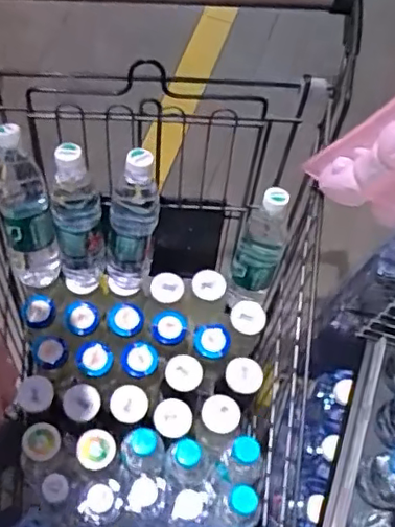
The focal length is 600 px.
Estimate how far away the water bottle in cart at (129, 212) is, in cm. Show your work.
Edges: (140, 147), (127, 295)
Real size: about 19.7 cm
Size in the image = sqrt((140 - 127)^2 + (295 - 147)^2) = 149 px
Distance = focal length * real size / size in the image = 600 * 19.7 / 149 = 79.3 cm
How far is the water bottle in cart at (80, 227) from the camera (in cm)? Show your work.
Edges: (70, 142), (85, 294)
Real size: about 20.2 cm
Size in the image = sqrt((85 - 70)^2 + (294 - 142)^2) = 153 px
Distance = focal length * real size / size in the image = 600 * 20.2 / 153 = 79.2 cm
